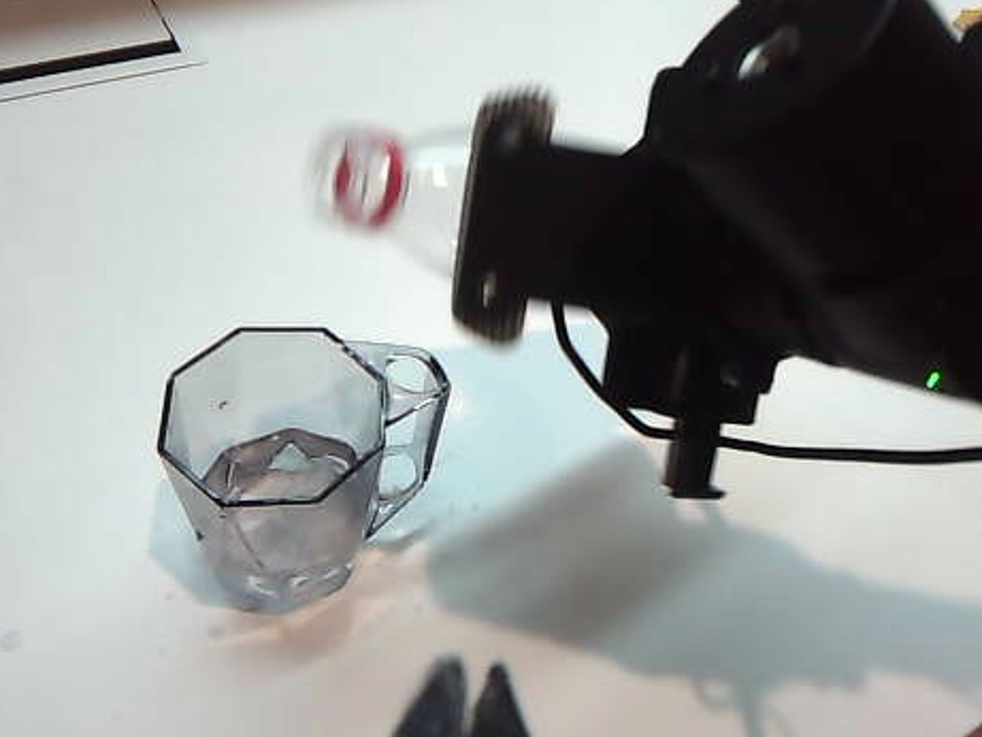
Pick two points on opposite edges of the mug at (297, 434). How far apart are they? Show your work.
Actual span ≈ 12.2 cm
Opposite edges: (260, 608), (320, 329)
Span in the image = sqrt((320 - 260)^2 + (608 - 329)^2) = 285 px
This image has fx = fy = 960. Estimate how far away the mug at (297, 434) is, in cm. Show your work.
Distance from the camera = focal length * actual span / span in the image = 960 * 12.2 / 285 = 41.1 cm
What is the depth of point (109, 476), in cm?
43.6
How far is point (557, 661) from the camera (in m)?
0.42
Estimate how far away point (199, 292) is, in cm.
50.8
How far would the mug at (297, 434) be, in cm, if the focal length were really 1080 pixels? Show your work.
Distance from the camera = focal length * actual span / span in the image = 1080 * 12.2 / 285 = 46.2 cm
